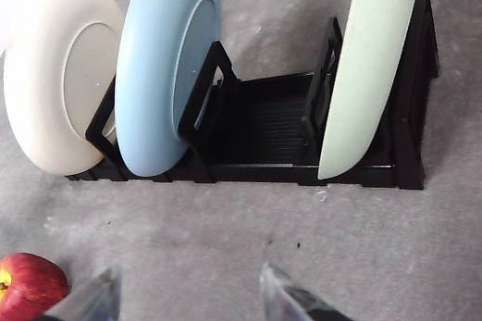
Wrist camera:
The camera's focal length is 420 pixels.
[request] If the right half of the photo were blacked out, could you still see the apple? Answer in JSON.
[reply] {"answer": "yes"}
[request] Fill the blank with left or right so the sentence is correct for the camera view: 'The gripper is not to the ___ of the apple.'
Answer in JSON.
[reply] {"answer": "left"}
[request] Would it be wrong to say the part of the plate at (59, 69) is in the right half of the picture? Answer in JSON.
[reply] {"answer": "yes"}
